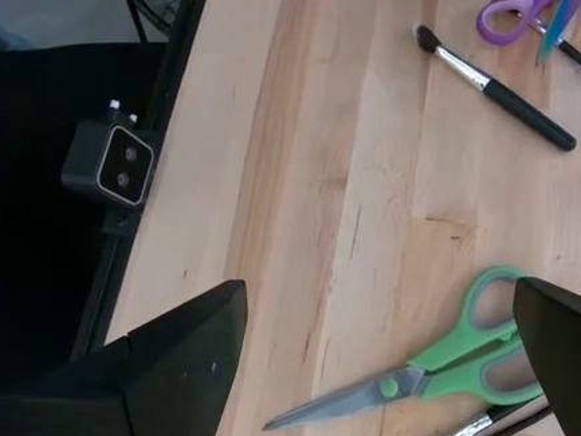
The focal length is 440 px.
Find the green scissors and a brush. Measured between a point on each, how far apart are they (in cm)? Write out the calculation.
Green scissors: pixel (428, 378), depth ≈ 25.5 cm
Brush: pixel (497, 91), depth ≈ 30.1 cm
Gap across the image ≈ 19.0 cm
Depth gap = 30.1 - 25.5 = 4.6 cm
Distance = sqrt(gap across the image^2 + depth gap^2) = sqrt(19.0^2 + 4.6^2) = 19.5 cm
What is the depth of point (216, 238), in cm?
29.7
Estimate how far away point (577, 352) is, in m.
0.089
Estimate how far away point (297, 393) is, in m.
0.266
